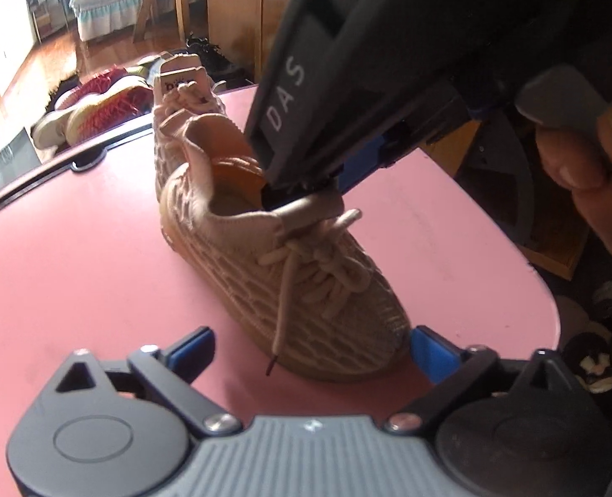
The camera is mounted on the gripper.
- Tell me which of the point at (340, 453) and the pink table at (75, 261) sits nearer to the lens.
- the point at (340, 453)
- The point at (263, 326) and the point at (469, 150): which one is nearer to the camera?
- the point at (263, 326)
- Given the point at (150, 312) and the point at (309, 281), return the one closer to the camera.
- the point at (309, 281)
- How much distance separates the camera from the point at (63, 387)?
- 6.4cm
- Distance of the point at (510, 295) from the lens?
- 18.9cm
